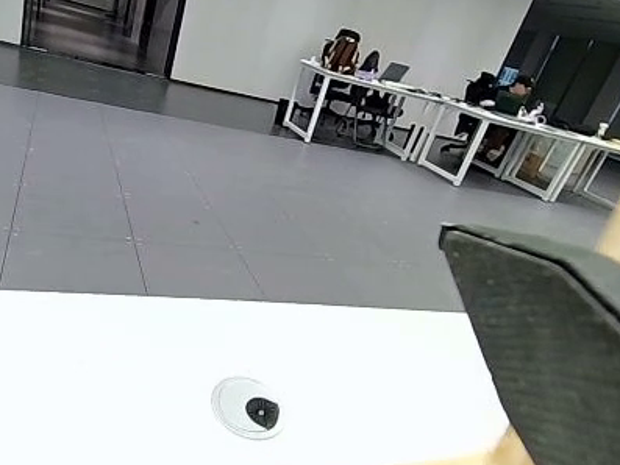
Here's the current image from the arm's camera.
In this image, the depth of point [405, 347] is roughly 54 centimetres.
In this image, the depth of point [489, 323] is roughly 9 centimetres.
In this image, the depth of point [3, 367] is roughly 32 centimetres.
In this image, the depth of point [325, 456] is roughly 35 centimetres.
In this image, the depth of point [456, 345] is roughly 58 centimetres.
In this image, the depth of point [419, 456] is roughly 39 centimetres.
